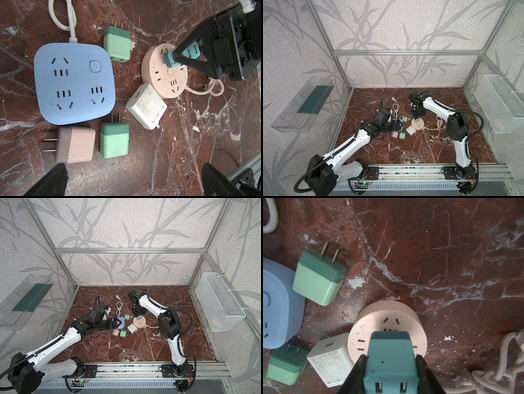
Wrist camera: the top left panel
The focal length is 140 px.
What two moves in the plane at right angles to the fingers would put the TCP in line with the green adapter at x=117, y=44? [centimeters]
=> Left 2.6 centimeters, up 4.8 centimeters.
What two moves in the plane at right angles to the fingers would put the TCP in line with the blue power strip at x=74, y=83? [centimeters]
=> Left 7.8 centimeters, up 1.2 centimeters.
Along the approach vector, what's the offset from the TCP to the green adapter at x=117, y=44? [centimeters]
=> 17.3 centimeters.
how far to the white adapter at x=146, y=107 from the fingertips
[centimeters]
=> 15.2 centimeters.
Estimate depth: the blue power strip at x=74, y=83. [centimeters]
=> 18.7 centimeters.
